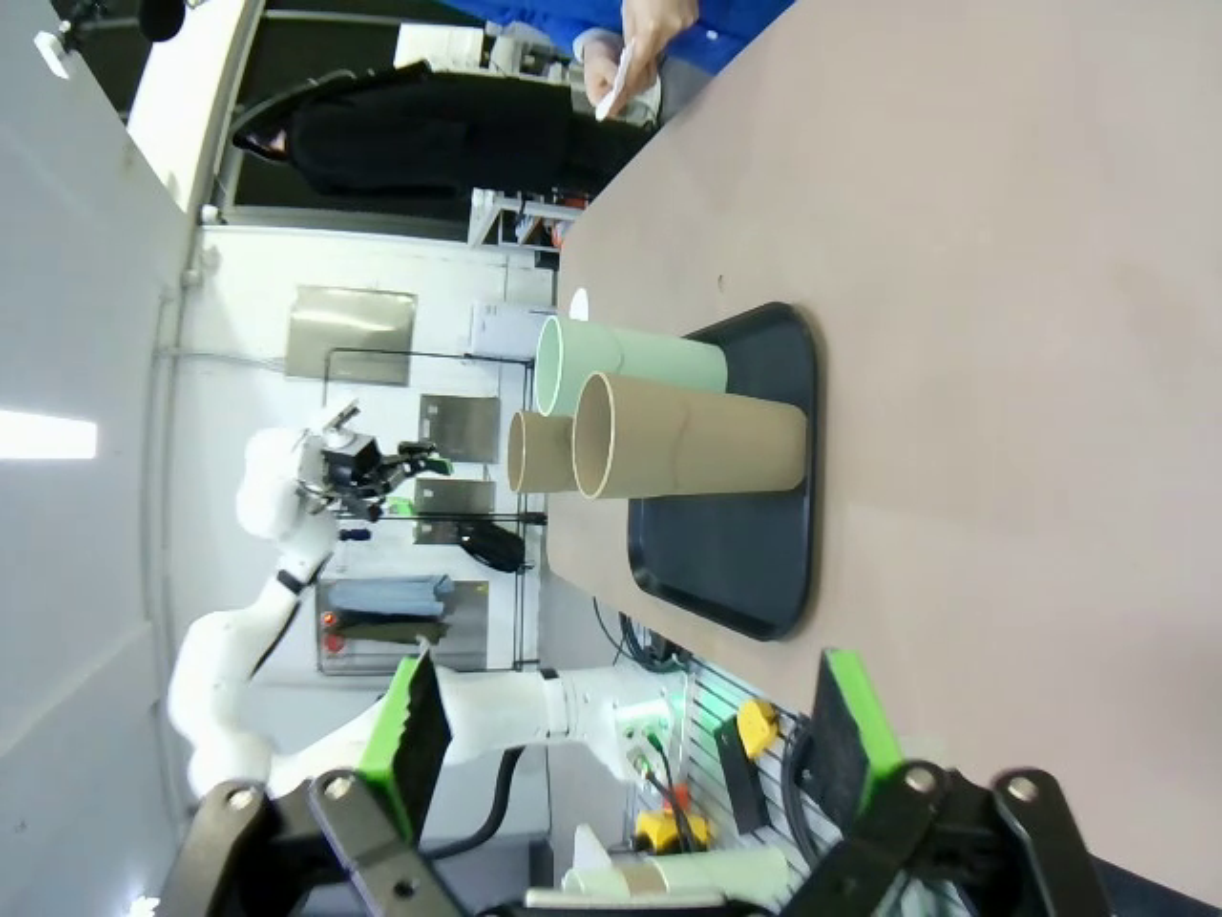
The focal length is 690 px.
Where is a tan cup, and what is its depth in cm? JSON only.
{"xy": [646, 438], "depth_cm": 43.1}
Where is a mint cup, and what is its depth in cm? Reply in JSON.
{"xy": [575, 352], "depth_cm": 54.5}
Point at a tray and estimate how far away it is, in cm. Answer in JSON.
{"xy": [732, 558], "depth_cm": 59.4}
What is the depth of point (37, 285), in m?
1.926
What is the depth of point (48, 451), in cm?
219.9
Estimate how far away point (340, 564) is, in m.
3.986
